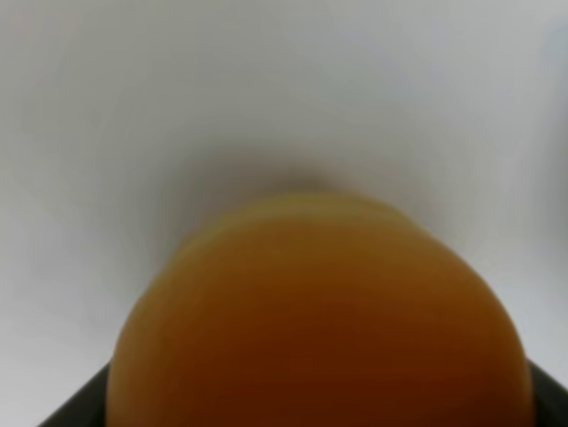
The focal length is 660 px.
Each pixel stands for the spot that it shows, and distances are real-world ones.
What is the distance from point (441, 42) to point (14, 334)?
0.10 metres

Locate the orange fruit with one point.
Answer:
(318, 354)

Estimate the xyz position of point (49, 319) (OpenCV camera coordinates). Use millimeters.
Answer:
(-49, 22, 140)

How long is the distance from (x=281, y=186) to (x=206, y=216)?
0.64 inches

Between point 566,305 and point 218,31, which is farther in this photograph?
point 566,305

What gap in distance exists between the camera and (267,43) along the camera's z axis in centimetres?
11.6

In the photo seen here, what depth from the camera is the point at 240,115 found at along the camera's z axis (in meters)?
0.12

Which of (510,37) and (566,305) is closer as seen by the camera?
(510,37)

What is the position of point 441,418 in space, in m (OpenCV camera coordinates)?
(0.020, 0.026, 0.084)

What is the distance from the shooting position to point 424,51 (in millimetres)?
119

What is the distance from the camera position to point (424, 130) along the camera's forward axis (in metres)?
0.13

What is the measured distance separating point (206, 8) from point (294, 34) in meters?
0.02

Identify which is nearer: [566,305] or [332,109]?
[332,109]

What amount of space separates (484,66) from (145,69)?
6.1cm

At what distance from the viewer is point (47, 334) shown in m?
0.14

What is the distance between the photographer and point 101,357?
14.6 cm

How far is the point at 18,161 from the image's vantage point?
12.4 centimetres

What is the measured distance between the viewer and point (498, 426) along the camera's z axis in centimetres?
8.9
